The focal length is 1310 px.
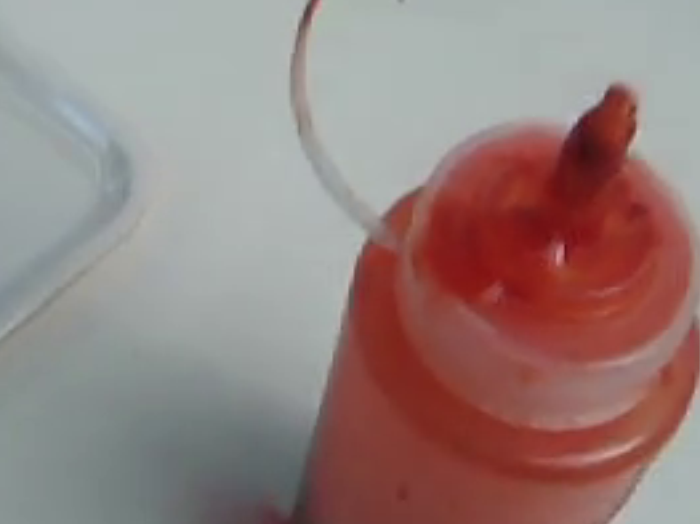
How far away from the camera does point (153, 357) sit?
406 millimetres

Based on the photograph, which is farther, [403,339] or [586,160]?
[403,339]

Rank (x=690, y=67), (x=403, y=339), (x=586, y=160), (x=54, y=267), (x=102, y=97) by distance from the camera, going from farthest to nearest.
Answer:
(x=690, y=67) > (x=102, y=97) > (x=54, y=267) > (x=403, y=339) > (x=586, y=160)

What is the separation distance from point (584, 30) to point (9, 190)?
9.05 inches

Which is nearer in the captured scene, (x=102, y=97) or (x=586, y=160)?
(x=586, y=160)

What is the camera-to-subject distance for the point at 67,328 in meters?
0.407

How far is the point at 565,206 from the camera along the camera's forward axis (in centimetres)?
23.4

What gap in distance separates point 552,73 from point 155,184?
160 mm

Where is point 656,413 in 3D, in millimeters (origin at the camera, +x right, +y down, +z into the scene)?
(57, 28, 250)

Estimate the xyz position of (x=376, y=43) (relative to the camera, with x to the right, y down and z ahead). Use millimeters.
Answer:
(10, -82, 489)

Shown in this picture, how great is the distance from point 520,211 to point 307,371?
0.617 feet

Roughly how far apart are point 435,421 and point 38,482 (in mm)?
174

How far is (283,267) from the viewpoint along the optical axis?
431 millimetres

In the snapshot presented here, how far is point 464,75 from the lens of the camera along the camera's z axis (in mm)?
488

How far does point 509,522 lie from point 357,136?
22.8 cm

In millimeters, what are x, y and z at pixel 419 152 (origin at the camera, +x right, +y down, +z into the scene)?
(25, -39, 465)

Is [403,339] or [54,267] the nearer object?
[403,339]

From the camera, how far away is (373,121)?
0.470 m

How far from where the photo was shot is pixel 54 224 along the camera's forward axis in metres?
0.423

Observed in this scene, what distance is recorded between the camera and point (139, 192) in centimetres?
43.6

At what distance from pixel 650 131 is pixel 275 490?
20.2cm

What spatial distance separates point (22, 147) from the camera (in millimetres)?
438

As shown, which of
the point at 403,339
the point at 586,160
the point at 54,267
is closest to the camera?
the point at 586,160
